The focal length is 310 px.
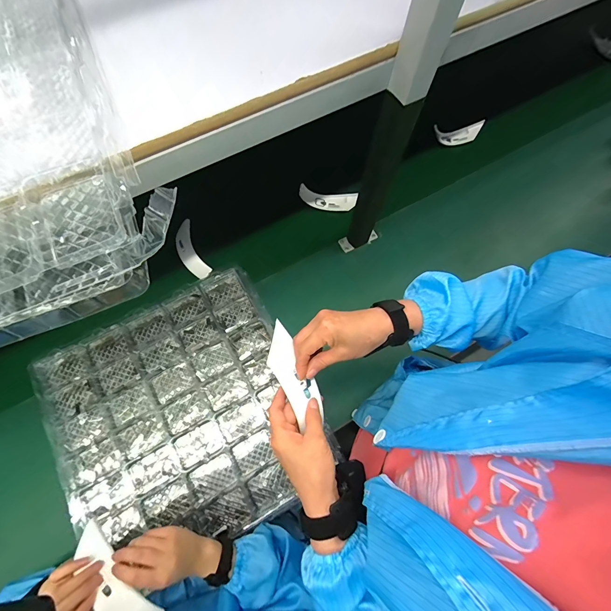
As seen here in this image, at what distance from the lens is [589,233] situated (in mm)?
941

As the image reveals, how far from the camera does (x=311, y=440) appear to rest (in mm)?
353

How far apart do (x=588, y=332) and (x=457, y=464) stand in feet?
0.462

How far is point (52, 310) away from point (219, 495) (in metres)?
0.509

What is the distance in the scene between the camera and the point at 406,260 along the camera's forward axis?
0.834 m

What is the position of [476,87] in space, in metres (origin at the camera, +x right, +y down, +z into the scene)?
(0.486, -0.620, 0.870)

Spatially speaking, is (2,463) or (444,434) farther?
(2,463)

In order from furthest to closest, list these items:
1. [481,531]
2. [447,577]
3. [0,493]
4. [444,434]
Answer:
[0,493] > [444,434] > [481,531] > [447,577]

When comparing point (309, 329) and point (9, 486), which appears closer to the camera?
point (309, 329)

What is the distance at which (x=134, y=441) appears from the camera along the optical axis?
634mm

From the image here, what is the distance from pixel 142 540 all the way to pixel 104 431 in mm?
282

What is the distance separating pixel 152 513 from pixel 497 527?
0.629 metres

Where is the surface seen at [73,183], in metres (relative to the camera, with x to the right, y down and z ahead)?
(-0.222, -0.117, 0.293)

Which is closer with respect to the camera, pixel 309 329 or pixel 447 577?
pixel 447 577

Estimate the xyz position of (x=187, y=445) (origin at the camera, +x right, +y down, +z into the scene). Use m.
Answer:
(-0.244, 0.291, 0.636)

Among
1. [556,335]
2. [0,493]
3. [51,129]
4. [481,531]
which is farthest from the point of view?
[0,493]

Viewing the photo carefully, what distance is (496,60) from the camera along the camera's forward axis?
0.737m

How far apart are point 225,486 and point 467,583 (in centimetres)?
53.5

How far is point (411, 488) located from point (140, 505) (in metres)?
0.563

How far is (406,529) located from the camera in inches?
9.06

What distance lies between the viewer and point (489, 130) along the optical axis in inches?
42.19

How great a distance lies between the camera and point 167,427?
0.645 meters

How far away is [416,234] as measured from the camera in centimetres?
83.2
